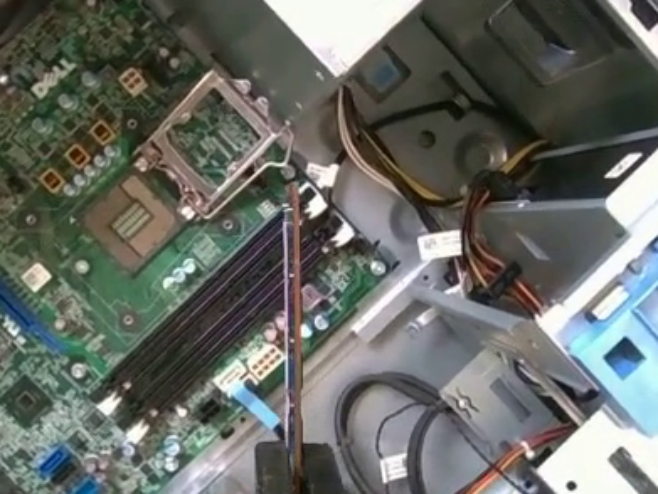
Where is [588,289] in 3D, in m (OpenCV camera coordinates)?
(0.085, 0.014, 0.230)

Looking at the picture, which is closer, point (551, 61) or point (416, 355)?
point (551, 61)

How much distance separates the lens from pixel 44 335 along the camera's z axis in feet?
1.122

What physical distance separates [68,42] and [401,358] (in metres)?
0.254

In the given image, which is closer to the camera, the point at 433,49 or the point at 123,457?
the point at 123,457

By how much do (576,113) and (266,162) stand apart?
14.8 centimetres

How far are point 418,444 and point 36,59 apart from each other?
289 millimetres

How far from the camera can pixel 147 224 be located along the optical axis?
0.348m

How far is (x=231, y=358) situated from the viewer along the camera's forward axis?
35.6 cm

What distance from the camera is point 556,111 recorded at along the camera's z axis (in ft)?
1.097

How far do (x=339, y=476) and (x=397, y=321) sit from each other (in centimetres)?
24.7

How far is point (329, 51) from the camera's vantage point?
221mm

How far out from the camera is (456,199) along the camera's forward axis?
364 mm

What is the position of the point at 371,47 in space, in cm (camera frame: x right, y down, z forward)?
(1.3, -6.6, 22.3)

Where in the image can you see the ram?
[293,304]

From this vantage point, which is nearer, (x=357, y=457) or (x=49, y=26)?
(x=49, y=26)

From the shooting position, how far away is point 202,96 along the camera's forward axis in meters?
0.334

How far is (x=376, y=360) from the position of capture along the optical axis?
389 mm
